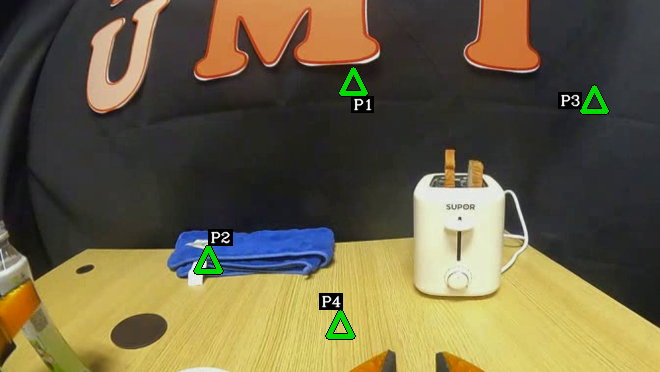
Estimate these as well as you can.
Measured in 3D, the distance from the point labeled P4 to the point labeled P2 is three hundred forty-seven millimetres.
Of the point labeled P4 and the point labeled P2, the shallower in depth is the point labeled P4.
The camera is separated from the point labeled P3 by four hundred ninety-nine millimetres.
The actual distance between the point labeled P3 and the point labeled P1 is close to five hundred thirty-seven millimetres.
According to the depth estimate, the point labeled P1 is five hundred eighty-seven millimetres from the camera.
